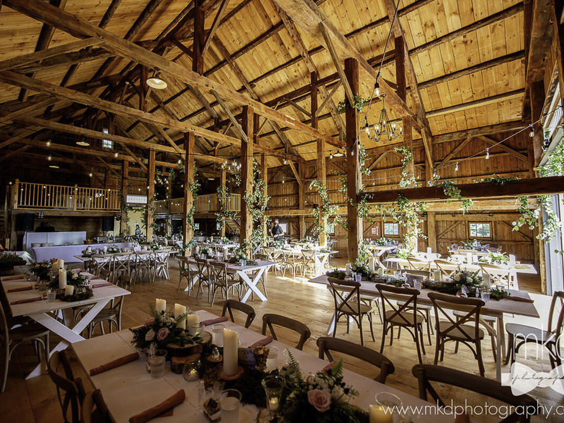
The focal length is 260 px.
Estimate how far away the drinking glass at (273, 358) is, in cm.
148.4
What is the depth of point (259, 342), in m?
1.942
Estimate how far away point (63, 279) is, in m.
3.186
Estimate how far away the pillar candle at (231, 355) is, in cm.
145.0
